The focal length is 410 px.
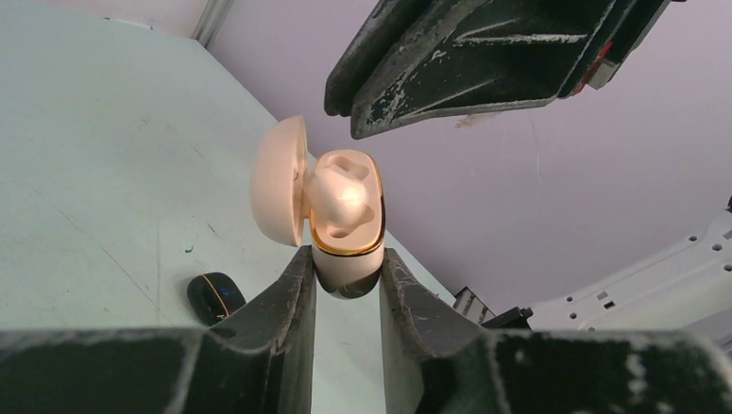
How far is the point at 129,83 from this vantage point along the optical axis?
0.546m

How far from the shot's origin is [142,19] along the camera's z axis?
0.701m

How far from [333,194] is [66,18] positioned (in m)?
0.669

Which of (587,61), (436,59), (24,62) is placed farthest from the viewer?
(24,62)

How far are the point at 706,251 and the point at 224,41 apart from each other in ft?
2.769

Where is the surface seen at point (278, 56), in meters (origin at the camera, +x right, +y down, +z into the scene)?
(-0.171, -0.293, 0.783)

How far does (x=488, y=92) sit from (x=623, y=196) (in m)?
0.581

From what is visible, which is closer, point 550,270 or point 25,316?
point 25,316

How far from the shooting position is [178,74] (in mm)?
652

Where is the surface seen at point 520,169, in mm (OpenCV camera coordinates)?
(246, -60, 650)

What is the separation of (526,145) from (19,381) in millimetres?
678

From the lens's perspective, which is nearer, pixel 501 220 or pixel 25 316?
pixel 25 316

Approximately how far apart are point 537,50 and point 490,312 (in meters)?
0.651

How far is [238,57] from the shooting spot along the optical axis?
82.1 centimetres

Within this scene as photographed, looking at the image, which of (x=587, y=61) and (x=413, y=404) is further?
(x=587, y=61)

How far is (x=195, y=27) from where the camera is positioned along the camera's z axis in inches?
31.64

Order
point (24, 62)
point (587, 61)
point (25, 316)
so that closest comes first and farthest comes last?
point (587, 61) < point (25, 316) < point (24, 62)

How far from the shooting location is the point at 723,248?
1.058ft

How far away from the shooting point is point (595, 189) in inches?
24.10

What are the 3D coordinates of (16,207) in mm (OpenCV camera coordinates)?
(-281, 0, 318)

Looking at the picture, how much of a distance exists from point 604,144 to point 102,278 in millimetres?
642

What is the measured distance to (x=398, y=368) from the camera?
8.8 centimetres

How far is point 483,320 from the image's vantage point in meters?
0.678
